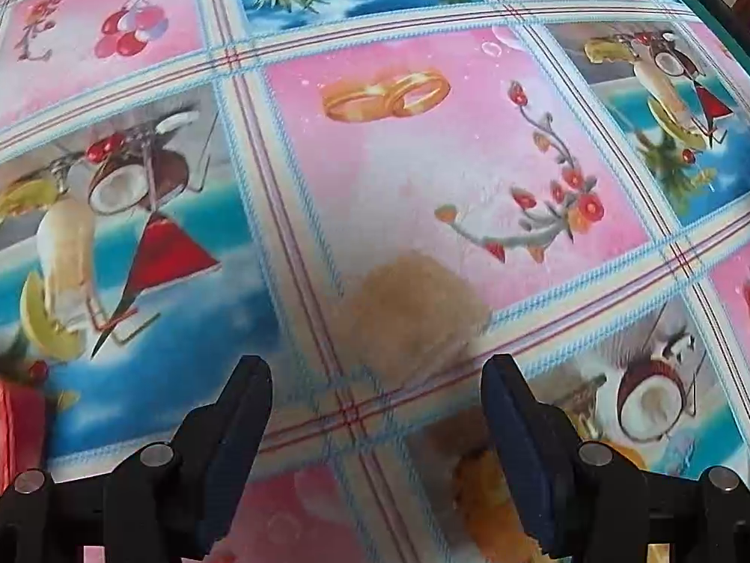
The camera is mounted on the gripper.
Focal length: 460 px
To move the red-rimmed white tray at (x=18, y=420) away from the middle of the image, do I slide it left or right?
A: left
B: right
A: left
With x growing to the right, is centre_x minus the red-rimmed white tray at (x=18, y=420)'s x greater than zero?
A: no
B: yes
B: yes
